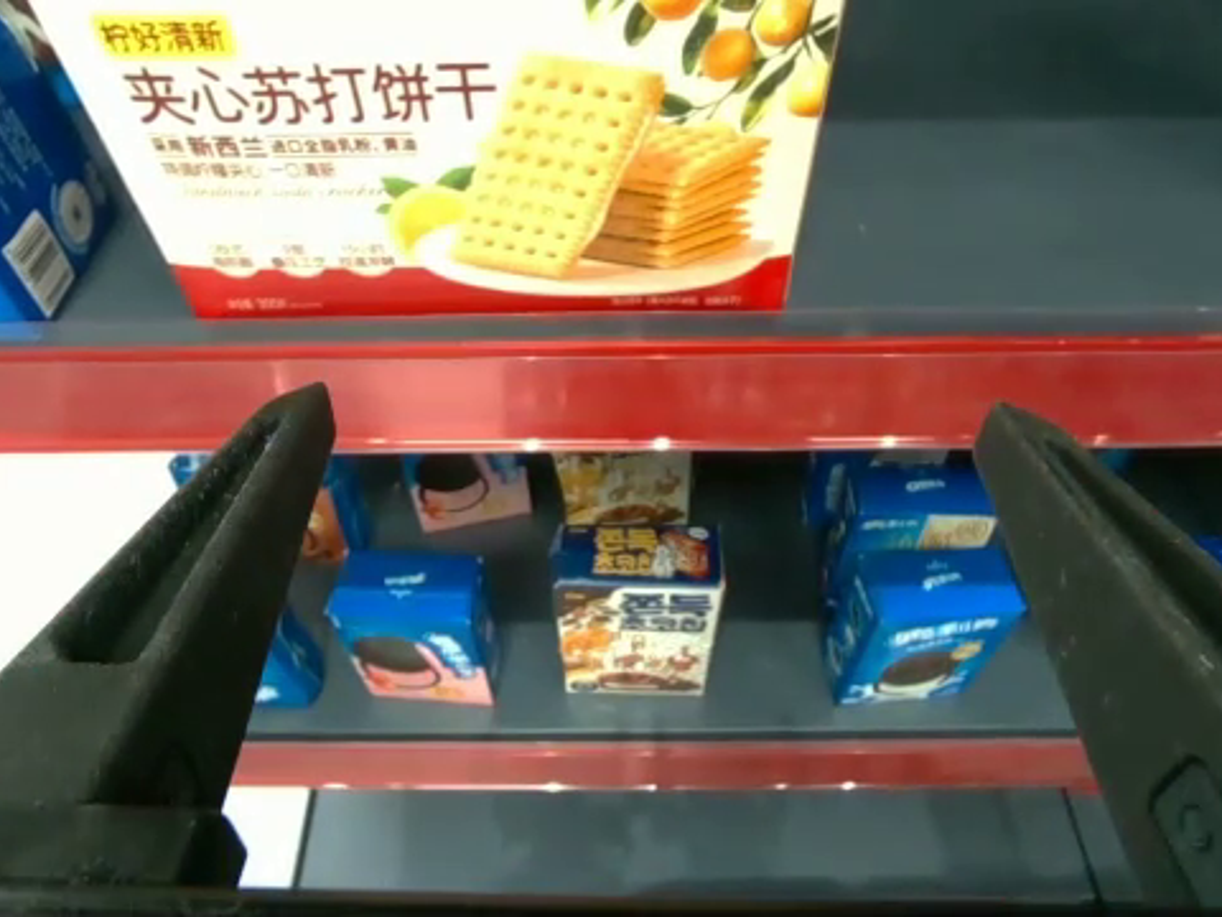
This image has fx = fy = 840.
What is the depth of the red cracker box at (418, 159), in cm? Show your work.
Actual size ≈ 20.2 cm
Endpoints: (115, 159), (810, 159)
Apparent size = 810 - 115 = 695 px
Depth = focal length × actual size / apparent size = 840 × 20.2 / 695 = 24.4 cm
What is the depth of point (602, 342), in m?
0.282
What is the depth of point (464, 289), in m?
0.280
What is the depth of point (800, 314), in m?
0.290
